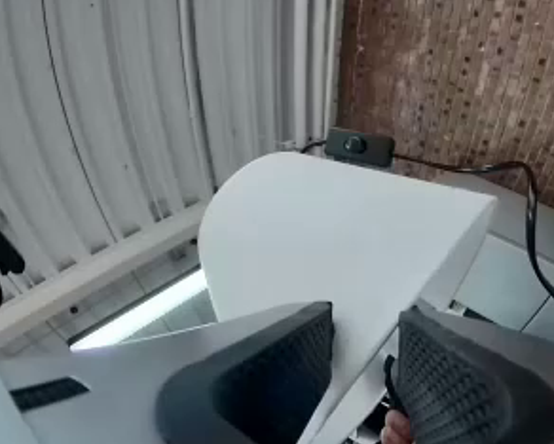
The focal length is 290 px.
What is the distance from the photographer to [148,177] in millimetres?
1842

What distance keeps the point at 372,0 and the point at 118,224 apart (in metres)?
2.179

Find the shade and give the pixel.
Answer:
[329,238]

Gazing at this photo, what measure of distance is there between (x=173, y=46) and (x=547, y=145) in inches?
86.41

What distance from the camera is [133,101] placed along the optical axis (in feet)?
5.054

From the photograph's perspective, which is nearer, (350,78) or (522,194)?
(522,194)

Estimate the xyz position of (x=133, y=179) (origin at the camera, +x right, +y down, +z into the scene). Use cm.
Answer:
(-89.4, -23.4, 178.5)

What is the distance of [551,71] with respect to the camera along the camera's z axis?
0.833m

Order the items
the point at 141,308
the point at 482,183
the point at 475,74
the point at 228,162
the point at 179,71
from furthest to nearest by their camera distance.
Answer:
the point at 228,162 > the point at 141,308 > the point at 179,71 > the point at 482,183 > the point at 475,74

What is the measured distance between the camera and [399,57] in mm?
1475

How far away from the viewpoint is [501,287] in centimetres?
109.3

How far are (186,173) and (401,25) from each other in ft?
5.649

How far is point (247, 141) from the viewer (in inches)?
86.19

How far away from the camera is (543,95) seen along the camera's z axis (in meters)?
0.922

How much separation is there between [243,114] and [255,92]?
18.7cm

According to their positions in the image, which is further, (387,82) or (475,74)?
(387,82)

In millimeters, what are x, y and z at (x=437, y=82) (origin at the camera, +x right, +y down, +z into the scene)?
(919, -815, 1363)

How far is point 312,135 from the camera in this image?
2.052 m
